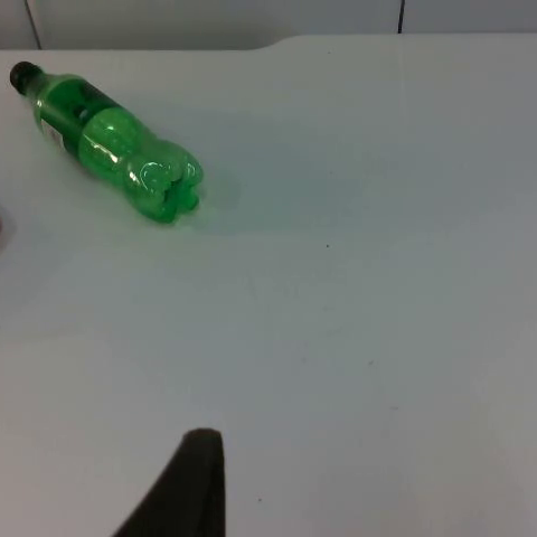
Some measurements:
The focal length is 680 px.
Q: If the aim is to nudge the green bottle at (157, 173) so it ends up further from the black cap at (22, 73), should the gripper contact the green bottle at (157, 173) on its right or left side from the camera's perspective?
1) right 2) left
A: 2) left
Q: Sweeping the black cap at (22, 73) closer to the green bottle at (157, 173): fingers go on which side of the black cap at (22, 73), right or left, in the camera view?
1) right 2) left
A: 2) left
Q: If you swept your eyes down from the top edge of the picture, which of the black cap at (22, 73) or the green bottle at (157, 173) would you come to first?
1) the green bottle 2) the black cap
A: 2) the black cap
